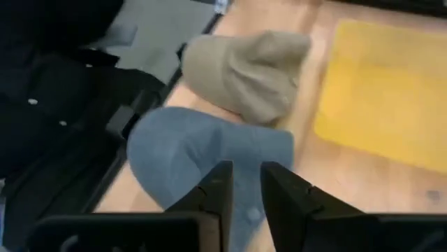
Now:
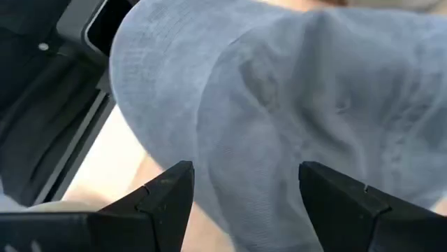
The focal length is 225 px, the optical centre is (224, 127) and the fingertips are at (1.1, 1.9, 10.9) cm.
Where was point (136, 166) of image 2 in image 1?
[135, 196]
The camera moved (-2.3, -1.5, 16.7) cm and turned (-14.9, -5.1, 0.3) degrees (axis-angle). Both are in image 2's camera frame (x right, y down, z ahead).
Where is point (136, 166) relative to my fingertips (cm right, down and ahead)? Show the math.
Same point in image 1: (135, 196)
Lens distortion: small
With the camera's turn undone = (135, 196) rotated by (14.9, 5.1, -0.3) degrees = (161, 135)
Parallax in y = 135 - 166 = -31 px
Pixels from centre = 135 - 127 = 8 px
Depth = (focal length * move down - pixels from centre * move ahead) / parallax = (225 * (-1.5) - 8 * 16.7) / (-31) = (-337.5 - 133.6) / (-31) = -471.1 / (-31) = 15.2 cm
Right of the camera = (x - centre x) * depth / focal length = (136 - 224) * 15.2 / 225 = -5.9 cm
Down from the camera = (y - centre y) * depth / focal length = (166 - 127) * 15.2 / 225 = 2.6 cm
From the fingertips = (right, down, depth) - fingertips = (-5.9, 2.6, 15.2) - (1.1, 1.9, 10.9) = (-7.0, 0.7, 4.3) cm
Between the fingers? no
